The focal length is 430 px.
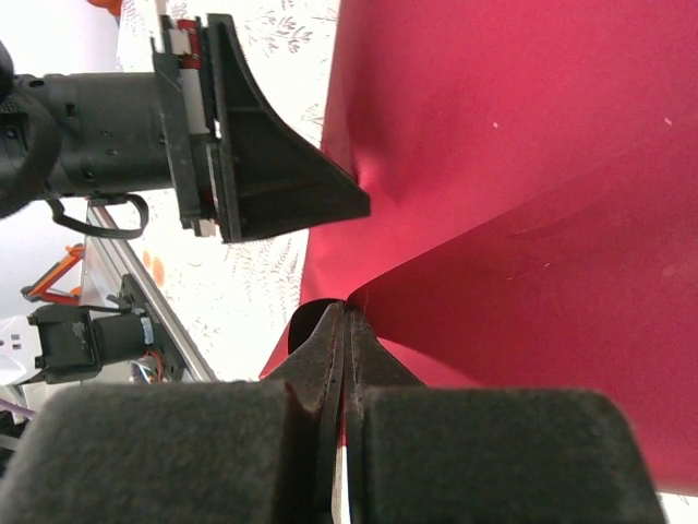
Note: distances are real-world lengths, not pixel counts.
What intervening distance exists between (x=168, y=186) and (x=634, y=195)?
0.696 ft

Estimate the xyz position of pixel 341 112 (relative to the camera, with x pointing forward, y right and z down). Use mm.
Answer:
(285, -6, -98)

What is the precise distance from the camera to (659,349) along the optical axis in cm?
17.4

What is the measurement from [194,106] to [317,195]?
0.242 ft

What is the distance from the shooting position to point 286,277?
36.4cm

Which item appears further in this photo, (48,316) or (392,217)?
(48,316)

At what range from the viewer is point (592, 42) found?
182 millimetres

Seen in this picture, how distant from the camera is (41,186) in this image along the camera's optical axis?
0.619 feet

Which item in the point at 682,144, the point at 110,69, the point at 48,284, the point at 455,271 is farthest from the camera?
the point at 48,284

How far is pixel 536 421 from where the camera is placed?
33 millimetres

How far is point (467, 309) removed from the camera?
227mm

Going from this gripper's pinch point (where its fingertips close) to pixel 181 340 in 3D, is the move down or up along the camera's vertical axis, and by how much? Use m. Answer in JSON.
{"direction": "down", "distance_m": 0.078}

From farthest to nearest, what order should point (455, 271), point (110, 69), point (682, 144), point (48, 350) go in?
point (110, 69)
point (48, 350)
point (455, 271)
point (682, 144)

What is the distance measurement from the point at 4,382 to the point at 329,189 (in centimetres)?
44.0

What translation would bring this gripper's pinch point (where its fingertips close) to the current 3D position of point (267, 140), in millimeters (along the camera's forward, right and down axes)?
(57, -38, -77)

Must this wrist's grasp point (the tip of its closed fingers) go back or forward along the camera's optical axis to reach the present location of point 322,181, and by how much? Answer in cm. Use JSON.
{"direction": "forward", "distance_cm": 7.8}

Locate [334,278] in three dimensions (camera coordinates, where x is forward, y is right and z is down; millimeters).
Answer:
(305, -12, 13)

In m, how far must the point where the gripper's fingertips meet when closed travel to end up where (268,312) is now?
0.250

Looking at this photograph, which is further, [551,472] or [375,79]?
[375,79]

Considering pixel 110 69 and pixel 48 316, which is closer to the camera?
pixel 48 316

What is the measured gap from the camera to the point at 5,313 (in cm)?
76.4

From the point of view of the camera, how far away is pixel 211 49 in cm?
17.6

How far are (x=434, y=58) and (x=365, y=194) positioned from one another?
8.3cm

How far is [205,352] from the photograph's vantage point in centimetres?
48.2

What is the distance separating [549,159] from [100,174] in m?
0.208

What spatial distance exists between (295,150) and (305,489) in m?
0.183

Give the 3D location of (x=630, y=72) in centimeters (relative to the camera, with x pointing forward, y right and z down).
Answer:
(17.3, 11.4, -7.7)
